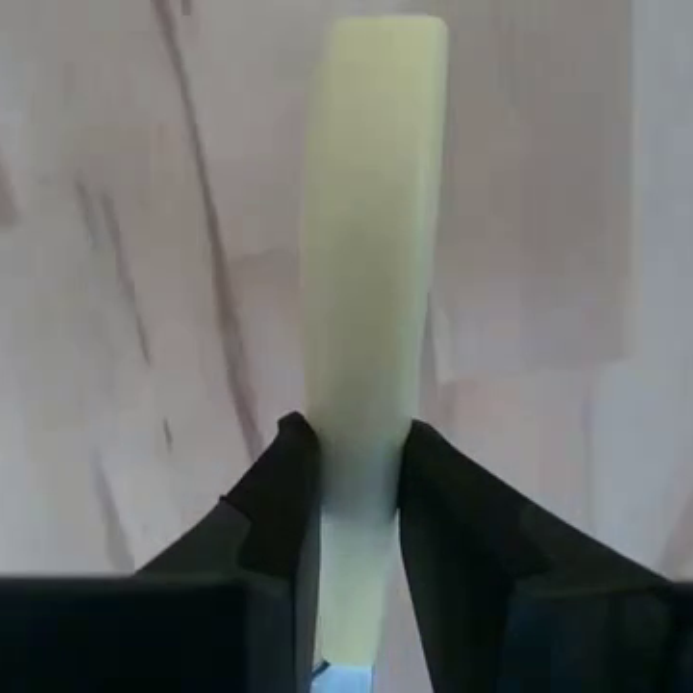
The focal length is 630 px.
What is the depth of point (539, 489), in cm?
15.9
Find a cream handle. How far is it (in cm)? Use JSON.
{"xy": [378, 97], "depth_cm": 8.7}
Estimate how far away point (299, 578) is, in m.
0.06
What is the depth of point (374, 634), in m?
0.12
